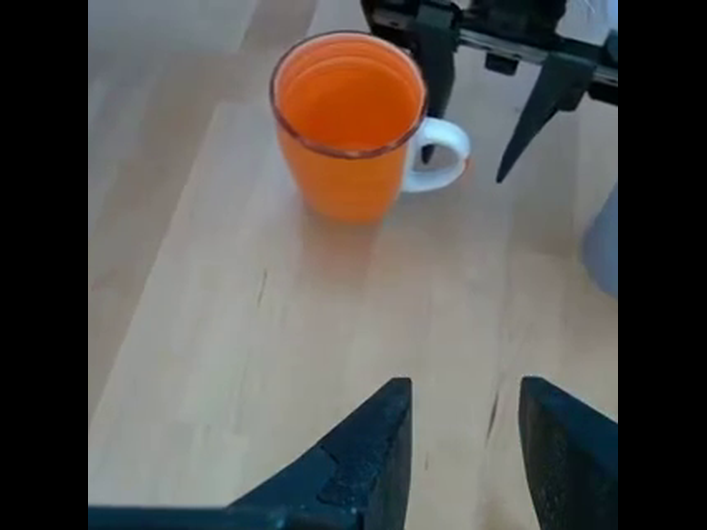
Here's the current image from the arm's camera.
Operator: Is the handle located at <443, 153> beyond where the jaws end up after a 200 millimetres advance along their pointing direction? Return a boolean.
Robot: True
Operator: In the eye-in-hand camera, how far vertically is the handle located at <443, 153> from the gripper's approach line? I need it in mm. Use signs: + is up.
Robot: 28
